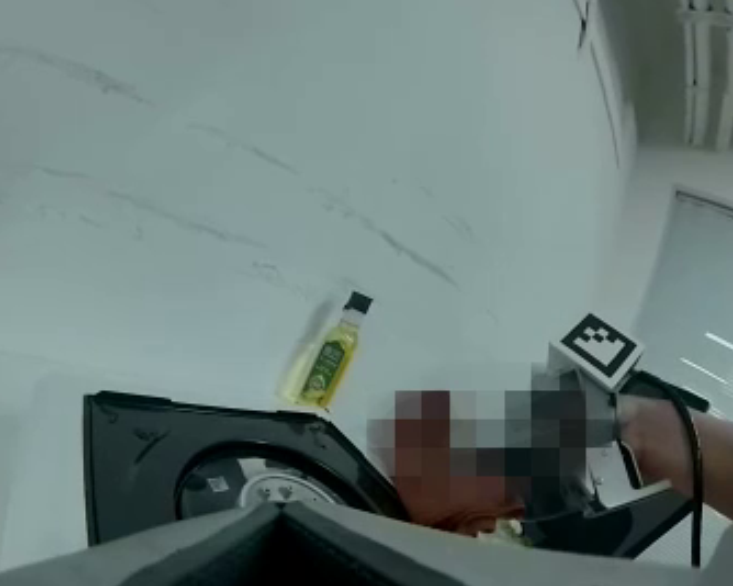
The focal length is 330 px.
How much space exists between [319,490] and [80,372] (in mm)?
309

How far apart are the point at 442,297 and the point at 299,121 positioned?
1.605 ft

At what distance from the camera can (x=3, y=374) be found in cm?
19.4

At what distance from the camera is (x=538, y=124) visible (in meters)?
0.875

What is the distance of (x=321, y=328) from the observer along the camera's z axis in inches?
21.28

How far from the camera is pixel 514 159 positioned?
0.821 meters

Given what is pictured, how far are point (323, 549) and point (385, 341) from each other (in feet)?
1.966

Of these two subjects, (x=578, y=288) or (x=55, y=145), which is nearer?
(x=55, y=145)

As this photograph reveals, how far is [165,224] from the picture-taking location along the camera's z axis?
0.328m

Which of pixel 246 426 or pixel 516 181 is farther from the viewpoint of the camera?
pixel 516 181

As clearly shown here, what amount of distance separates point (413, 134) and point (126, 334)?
53.5 cm

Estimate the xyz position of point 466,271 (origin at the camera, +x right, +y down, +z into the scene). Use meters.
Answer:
(0.234, -0.053, 0.804)

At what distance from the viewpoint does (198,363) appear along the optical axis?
0.402m

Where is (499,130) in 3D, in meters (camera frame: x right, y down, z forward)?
(0.307, -0.364, 0.741)

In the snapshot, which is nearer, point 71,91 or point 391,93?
point 71,91

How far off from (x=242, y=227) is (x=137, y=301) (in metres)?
0.160

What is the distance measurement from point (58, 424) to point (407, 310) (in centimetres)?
62.0

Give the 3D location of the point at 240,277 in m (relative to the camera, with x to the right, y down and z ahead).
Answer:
(-0.163, -0.023, 0.414)

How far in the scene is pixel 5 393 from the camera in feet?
0.587

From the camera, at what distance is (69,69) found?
214 millimetres

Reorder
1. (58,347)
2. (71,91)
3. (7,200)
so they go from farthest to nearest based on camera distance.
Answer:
(58,347) > (71,91) > (7,200)

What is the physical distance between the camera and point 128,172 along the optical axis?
0.285 metres

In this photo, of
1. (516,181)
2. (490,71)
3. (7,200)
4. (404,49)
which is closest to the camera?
(7,200)
